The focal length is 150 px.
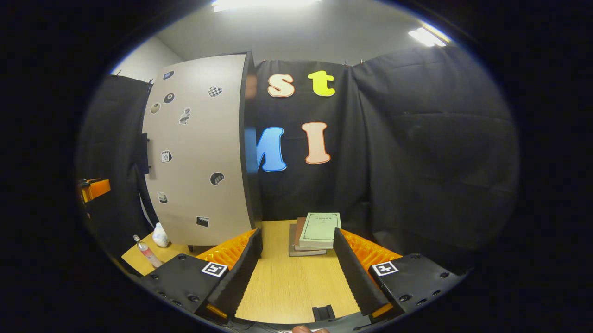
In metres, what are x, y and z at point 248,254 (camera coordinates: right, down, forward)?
(-0.040, 0.079, 0.098)

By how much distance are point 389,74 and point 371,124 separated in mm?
468

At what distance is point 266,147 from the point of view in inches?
34.66

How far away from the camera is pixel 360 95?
3.039ft

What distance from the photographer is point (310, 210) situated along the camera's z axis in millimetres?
1006

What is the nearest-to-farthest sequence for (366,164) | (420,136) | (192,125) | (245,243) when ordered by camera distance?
1. (245,243)
2. (192,125)
3. (420,136)
4. (366,164)

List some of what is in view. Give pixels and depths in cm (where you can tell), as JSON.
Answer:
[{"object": "door", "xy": [199, 152], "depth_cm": 36.4}, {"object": "wooden table", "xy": [287, 286]}, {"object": "bottle", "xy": [147, 252]}]

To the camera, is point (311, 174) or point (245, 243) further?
point (311, 174)

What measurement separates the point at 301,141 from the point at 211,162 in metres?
0.667

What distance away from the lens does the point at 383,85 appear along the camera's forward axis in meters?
0.732

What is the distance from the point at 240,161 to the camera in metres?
0.422

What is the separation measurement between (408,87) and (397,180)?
65.6cm

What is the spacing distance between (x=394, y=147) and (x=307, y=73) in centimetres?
86.8

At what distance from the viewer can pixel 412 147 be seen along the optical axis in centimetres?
62.7

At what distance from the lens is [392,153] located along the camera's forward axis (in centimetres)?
75.2

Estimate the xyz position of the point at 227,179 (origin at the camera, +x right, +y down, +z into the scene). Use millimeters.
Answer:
(-207, 33, 408)

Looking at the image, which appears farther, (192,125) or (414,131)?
(414,131)

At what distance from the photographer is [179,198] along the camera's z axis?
0.344 metres
